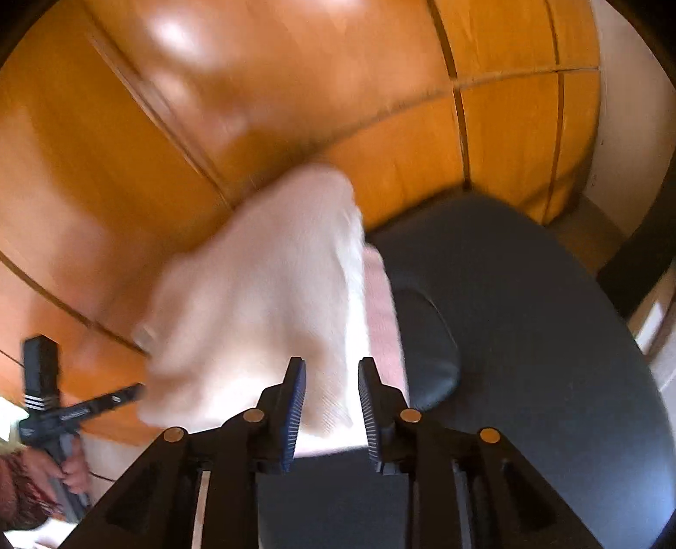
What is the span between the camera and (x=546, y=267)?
0.916ft

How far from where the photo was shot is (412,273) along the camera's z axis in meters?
0.359

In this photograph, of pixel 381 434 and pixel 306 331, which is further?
pixel 306 331

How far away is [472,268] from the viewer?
0.329 metres

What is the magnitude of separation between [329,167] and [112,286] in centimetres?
41.1

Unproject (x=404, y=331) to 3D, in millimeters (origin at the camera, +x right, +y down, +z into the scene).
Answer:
(81, 68, 313)

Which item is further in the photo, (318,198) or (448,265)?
(448,265)

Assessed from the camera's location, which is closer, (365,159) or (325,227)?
(325,227)

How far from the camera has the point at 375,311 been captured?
0.867 feet

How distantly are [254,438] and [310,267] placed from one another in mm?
165

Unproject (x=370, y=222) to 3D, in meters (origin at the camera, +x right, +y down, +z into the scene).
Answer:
(0.054, -0.088, 0.443)

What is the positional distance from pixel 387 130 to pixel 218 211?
262 millimetres

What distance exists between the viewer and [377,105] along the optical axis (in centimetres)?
30.6

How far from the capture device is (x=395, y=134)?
1.132 ft

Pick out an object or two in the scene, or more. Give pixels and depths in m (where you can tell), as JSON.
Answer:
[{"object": "blue-grey chair seat", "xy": [532, 337], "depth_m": 0.246}, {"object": "garment", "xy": [259, 294]}]

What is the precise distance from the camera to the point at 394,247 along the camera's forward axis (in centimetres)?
39.5

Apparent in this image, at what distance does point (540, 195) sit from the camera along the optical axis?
56.8cm

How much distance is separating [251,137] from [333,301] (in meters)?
0.231
